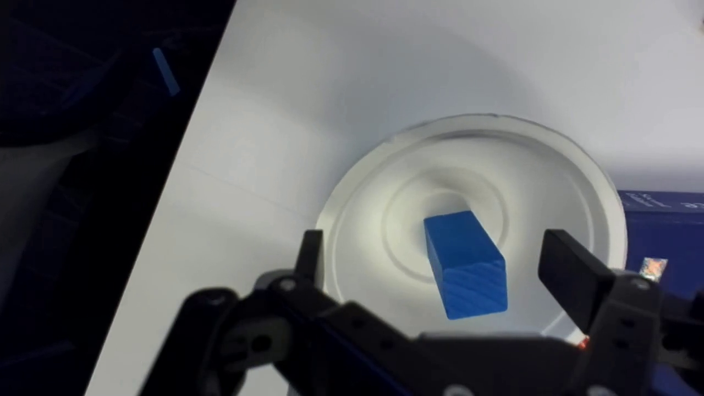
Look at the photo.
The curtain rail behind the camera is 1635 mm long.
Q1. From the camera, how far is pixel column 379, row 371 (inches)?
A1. 3.0

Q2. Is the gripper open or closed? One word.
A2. Open

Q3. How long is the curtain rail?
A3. 1635 mm

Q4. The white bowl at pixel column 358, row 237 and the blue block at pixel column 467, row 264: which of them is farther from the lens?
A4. white bowl

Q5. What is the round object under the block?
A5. It is a round white dish, like a plate or shallow bowl.

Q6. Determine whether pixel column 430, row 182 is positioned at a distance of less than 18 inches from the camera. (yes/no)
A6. yes

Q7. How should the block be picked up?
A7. Close the gripper's fingers on two opposite sides of the block and lift it straight up.

